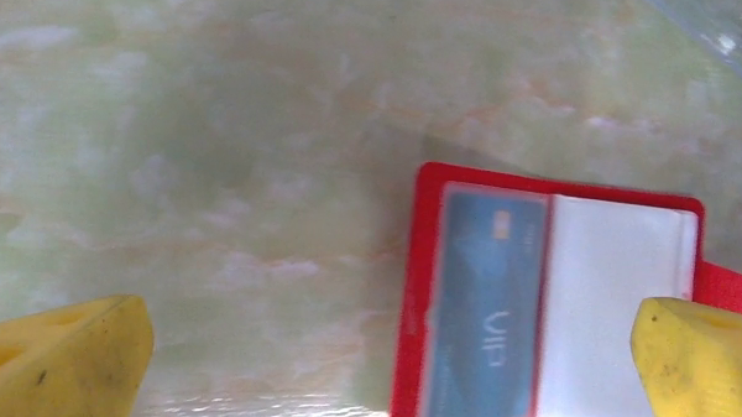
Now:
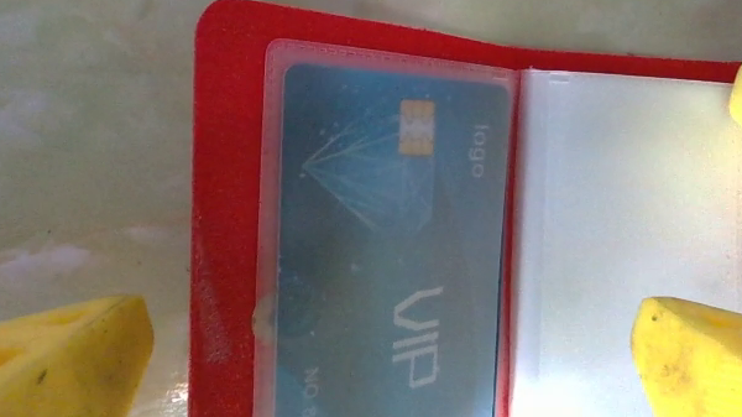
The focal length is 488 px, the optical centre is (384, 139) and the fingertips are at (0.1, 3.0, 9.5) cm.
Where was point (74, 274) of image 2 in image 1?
[311, 278]
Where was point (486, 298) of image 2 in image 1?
[529, 321]
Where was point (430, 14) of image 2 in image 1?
[508, 155]
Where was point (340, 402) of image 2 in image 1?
[459, 366]
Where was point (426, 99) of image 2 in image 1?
[506, 210]
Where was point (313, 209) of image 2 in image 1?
[456, 264]
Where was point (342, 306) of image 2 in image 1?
[463, 315]
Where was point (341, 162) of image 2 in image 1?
[469, 241]
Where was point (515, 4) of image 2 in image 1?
[552, 153]
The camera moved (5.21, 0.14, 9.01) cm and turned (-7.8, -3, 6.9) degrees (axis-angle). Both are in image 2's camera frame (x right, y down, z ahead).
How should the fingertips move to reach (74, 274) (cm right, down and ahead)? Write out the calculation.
Same point in image 1: (311, 278)
Lens distortion: small
With the camera's turn undone = (311, 278) rotated by (7.8, 3, -6.9) degrees = (351, 214)
Parallax in x = 351 - 74 = 277 px
Pixels from centre = 351 - 384 = -33 px
Depth = (focal length * move right - pixels from centre * move ahead) / parallax = (488 * 5.21 - (-33) * 9.01) / 277 = (2542.48 - (-297.33)) / 277 = 2839.81 / 277 = 10.3 cm
Right of the camera = (x - centre x) * depth / focal length = (74 - 384) * 10.3 / 488 = -6.5 cm
Down from the camera = (y - centre y) * depth / focal length = (274 - 139) * 10.3 / 488 = 2.8 cm
From the fingertips = (right, down, depth) - fingertips = (-6.5, 2.8, 10.3) - (0.1, 3.0, 9.5) = (-6.6, -0.2, 0.8) cm
Between the fingers? no
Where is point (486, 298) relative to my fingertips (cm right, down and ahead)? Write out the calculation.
Same point in image 1: (529, 321)
Lens distortion: small
With the camera's turn undone = (529, 321) rotated by (7.8, 3, -6.9) degrees = (568, 232)
Parallax in x = 568 - 486 = 82 px
Pixels from centre = 568 - 384 = 184 px
Depth = (focal length * move right - pixels from centre * move ahead) / parallax = (488 * 5.21 - 184 * 9.01) / 82 = (2542.48 - 1657.84) / 82 = 884.64 / 82 = 10.8 cm
Right of the camera = (x - centre x) * depth / focal length = (486 - 384) * 10.8 / 488 = 2.3 cm
Down from the camera = (y - centre y) * depth / focal length = (298 - 139) * 10.8 / 488 = 3.5 cm
From the fingertips = (right, down, depth) - fingertips = (2.3, 3.5, 10.8) - (0.1, 3.0, 9.5) = (2.2, 0.5, 1.3) cm
Between the fingers? maybe
